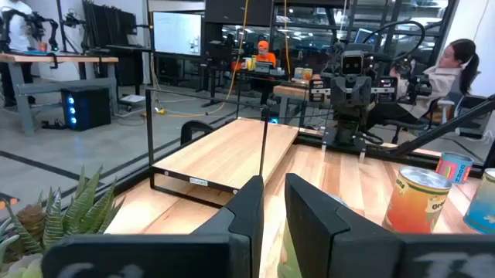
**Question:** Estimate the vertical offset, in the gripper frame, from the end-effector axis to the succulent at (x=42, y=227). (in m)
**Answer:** Go 0.082 metres down.

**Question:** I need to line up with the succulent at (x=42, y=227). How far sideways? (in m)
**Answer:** For the succulent at (x=42, y=227): 0.183 metres left.

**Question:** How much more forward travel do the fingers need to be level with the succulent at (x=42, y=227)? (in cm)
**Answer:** It's 7.2 centimetres.

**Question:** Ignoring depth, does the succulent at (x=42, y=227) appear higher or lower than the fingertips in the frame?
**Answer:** The succulent at (x=42, y=227) is lower in the frame.

